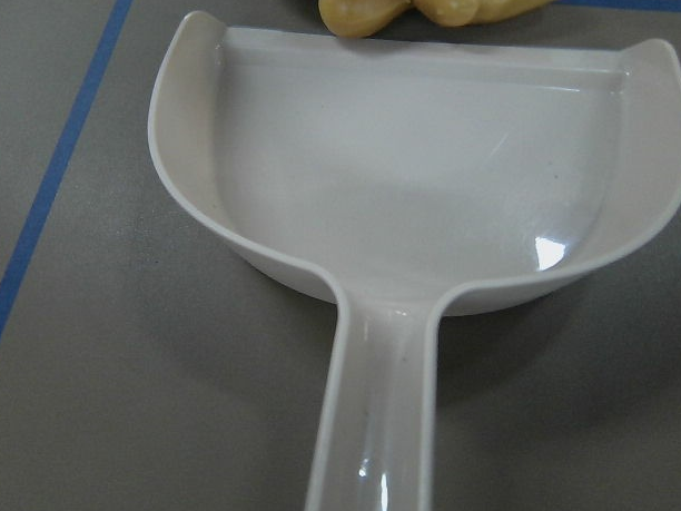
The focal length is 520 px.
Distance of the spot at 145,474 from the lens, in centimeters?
20.6 cm
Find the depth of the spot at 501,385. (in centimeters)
21.1 cm
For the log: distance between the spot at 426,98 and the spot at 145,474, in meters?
0.216 m
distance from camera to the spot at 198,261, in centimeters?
24.0 cm
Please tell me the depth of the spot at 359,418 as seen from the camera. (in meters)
0.160 m
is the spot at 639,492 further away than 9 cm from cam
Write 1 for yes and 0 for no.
1
